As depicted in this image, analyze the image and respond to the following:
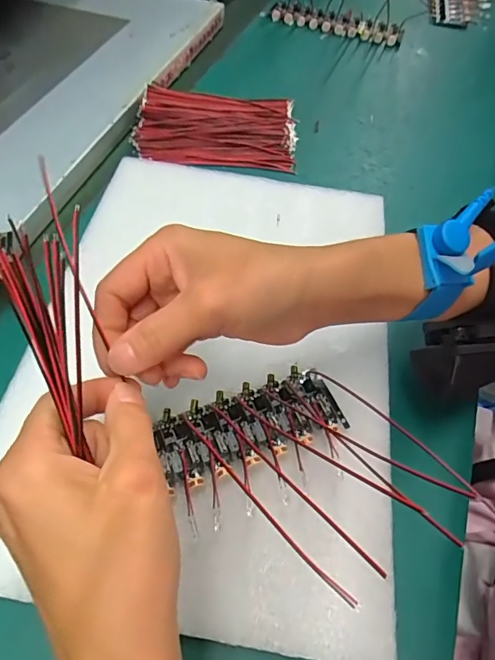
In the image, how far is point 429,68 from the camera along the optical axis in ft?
1.760

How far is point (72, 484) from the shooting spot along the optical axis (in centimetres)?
15.0

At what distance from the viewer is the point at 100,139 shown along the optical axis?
0.387 m

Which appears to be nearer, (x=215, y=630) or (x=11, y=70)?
(x=215, y=630)

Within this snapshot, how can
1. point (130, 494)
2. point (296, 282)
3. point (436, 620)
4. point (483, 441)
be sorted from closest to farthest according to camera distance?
point (130, 494)
point (296, 282)
point (436, 620)
point (483, 441)

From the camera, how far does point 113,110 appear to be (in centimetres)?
41.1

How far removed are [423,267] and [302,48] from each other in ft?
1.435

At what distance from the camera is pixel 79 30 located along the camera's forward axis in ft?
1.788

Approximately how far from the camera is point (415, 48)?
0.553 meters

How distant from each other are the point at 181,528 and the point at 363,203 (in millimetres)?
278

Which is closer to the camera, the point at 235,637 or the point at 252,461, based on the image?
the point at 235,637

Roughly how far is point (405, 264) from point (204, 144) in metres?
0.254

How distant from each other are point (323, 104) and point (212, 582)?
447mm

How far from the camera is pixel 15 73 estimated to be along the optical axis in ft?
1.482

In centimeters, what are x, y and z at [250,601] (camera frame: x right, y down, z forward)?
(0.1, 12.5, 21.4)

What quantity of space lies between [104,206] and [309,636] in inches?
12.12

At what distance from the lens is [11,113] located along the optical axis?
45.1 centimetres

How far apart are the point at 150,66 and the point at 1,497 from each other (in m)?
0.470

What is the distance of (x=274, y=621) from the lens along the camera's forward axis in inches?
8.26

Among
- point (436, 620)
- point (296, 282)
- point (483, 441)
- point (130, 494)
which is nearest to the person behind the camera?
point (130, 494)

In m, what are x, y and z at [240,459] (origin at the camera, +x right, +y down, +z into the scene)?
(-0.004, 0.068, 0.244)

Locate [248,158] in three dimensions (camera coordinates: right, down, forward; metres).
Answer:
(0.001, -0.150, 0.401)

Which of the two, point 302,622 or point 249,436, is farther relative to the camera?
point 249,436
